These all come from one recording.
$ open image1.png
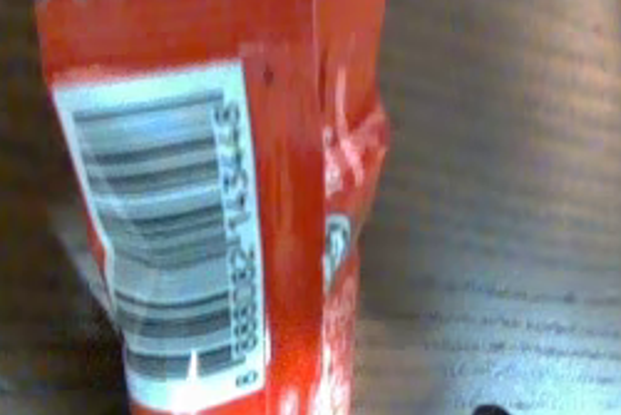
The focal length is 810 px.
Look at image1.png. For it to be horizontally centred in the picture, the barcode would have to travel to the right.
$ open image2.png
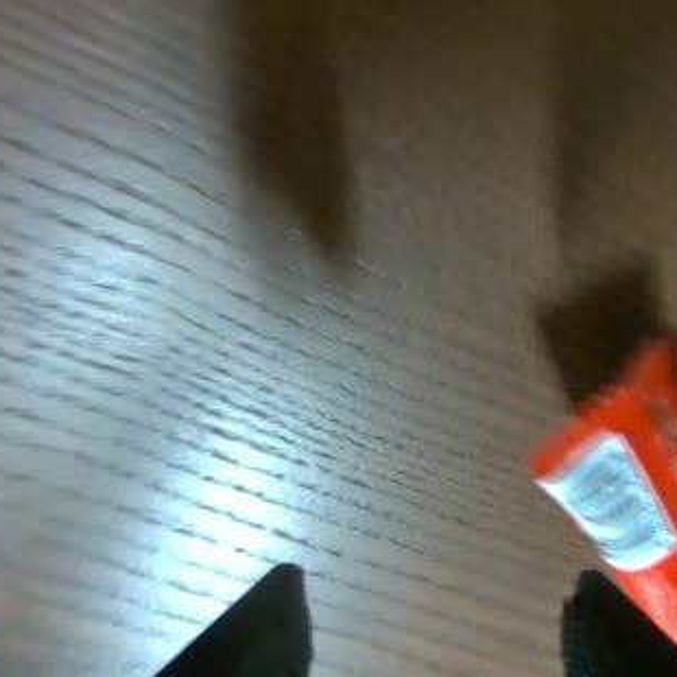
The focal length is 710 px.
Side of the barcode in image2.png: right.
